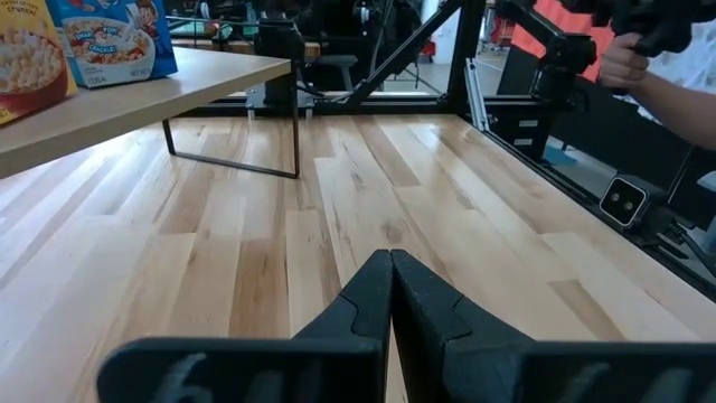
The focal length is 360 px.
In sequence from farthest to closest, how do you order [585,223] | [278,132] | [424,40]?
[424,40]
[278,132]
[585,223]

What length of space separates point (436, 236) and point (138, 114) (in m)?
0.283

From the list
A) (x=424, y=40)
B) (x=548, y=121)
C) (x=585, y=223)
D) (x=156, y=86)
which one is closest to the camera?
(x=156, y=86)

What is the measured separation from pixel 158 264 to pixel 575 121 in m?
3.464

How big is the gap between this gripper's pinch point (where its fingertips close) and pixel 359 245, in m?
0.253

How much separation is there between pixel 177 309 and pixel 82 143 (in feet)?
0.470

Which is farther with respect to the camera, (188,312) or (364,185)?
(364,185)

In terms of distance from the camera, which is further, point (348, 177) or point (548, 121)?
point (548, 121)

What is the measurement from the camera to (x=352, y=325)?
0.204 feet

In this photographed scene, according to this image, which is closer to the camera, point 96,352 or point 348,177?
point 96,352

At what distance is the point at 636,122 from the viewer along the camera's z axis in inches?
95.66

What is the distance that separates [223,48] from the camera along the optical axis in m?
1.546

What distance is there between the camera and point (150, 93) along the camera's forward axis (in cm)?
25.8

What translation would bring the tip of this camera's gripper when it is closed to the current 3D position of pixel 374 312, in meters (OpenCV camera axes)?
(-0.008, 0.001, -0.043)

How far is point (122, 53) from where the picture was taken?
265 mm

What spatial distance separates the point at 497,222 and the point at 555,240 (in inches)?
2.42

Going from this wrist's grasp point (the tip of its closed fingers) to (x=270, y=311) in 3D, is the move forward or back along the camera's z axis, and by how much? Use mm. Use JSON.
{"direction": "forward", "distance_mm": 174}

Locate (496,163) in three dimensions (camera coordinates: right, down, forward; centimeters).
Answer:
(20.6, -6.2, 55.0)

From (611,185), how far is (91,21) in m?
0.505

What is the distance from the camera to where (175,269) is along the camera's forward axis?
0.319m

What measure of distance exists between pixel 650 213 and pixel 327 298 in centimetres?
34.3

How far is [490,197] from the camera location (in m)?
0.458

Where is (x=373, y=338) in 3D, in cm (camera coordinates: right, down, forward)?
(0.2, 2.1, 5.8)

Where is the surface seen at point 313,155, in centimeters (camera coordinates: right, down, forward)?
(-7.0, -7.5, 54.8)

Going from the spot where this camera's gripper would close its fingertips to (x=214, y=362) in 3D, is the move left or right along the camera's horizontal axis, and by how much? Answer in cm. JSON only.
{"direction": "left", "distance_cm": 2.4}

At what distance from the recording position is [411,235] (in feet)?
1.247

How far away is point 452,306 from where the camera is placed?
7.0 centimetres
